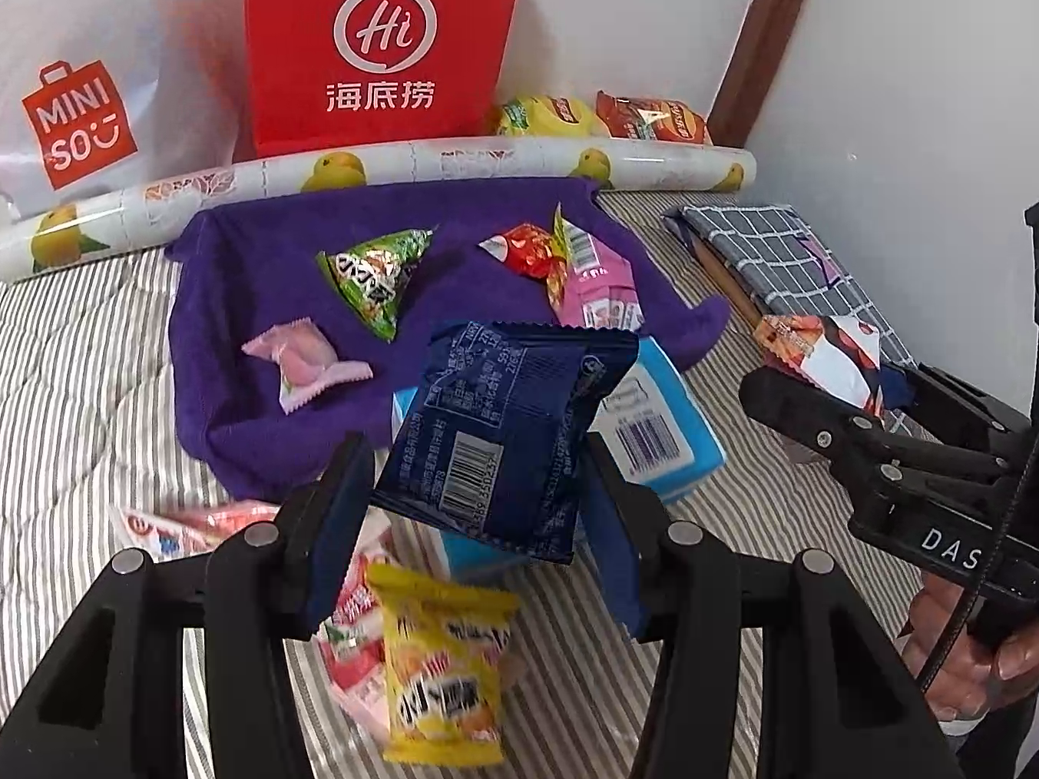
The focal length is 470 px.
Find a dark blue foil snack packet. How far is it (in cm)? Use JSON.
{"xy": [485, 456], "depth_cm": 10.7}
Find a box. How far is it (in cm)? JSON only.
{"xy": [660, 439], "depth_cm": 21.7}
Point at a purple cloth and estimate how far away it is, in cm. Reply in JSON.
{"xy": [250, 273], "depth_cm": 32.2}
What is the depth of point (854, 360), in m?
0.119
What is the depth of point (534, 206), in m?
0.407
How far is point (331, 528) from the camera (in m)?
0.078
